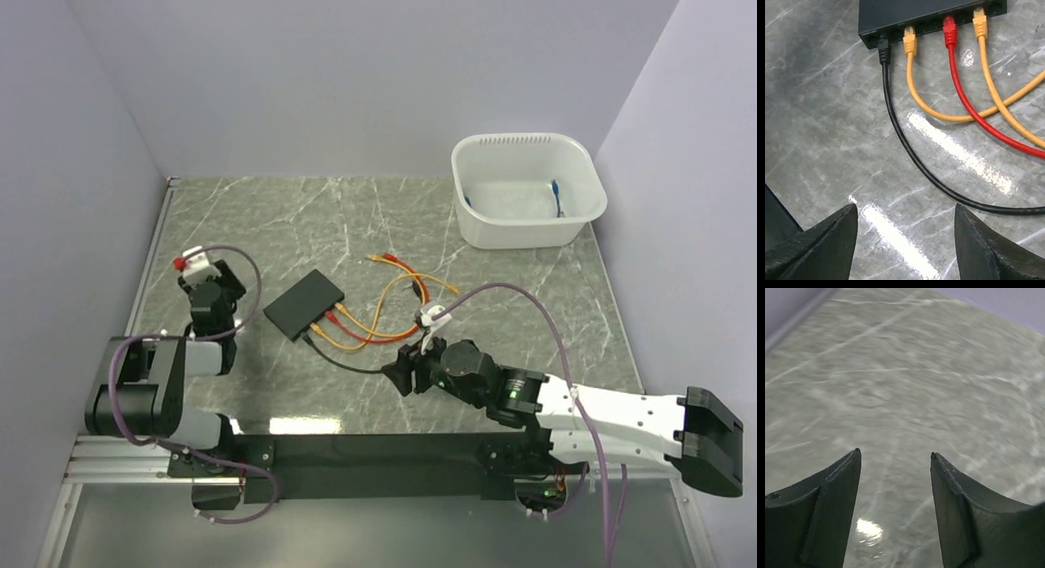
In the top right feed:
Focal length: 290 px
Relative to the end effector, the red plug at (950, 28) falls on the right.
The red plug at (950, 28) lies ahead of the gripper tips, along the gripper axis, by 22 cm.
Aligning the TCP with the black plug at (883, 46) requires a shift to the left.
